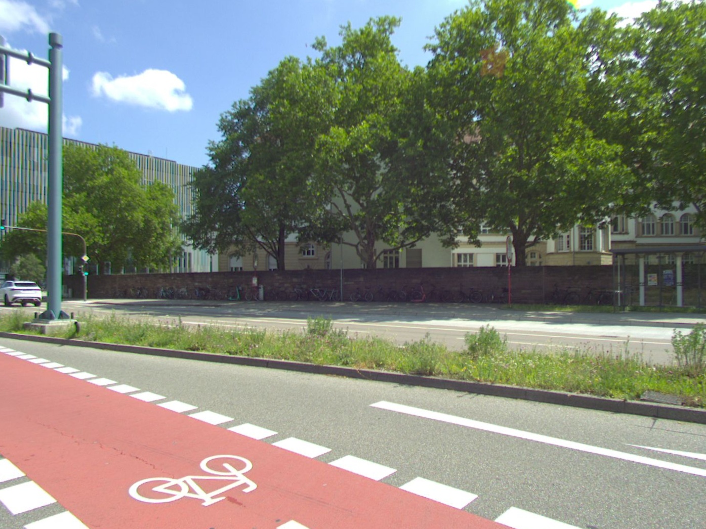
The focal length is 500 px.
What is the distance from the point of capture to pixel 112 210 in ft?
165

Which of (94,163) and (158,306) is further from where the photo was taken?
(94,163)

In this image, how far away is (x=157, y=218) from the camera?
54.7 meters

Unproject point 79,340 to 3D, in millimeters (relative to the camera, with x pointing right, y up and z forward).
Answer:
(-5962, -1610, 11003)

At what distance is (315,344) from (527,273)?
78.7ft

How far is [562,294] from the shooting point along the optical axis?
2907 cm

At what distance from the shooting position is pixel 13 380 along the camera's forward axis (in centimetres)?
729

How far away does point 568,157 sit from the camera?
22.4m

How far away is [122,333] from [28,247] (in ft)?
159

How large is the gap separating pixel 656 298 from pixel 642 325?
11911 millimetres

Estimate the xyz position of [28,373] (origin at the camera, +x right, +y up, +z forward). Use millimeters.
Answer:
(-5065, -1660, 7867)

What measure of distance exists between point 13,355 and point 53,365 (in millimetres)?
2057

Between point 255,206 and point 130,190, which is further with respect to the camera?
point 130,190

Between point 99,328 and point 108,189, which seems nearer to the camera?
point 99,328

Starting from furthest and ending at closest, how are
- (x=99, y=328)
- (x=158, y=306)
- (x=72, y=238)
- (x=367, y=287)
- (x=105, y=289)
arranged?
(x=105, y=289), (x=72, y=238), (x=158, y=306), (x=367, y=287), (x=99, y=328)

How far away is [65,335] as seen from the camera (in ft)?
39.1

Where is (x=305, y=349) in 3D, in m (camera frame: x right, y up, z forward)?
(-0.78, -1.38, 8.42)

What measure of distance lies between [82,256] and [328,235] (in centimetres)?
2652

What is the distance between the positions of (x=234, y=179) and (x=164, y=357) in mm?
28894

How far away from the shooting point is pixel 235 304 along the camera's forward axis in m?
37.2

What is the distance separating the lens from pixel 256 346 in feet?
28.3

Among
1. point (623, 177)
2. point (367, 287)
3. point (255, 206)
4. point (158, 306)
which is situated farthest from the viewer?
point (158, 306)

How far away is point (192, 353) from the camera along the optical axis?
8804 mm
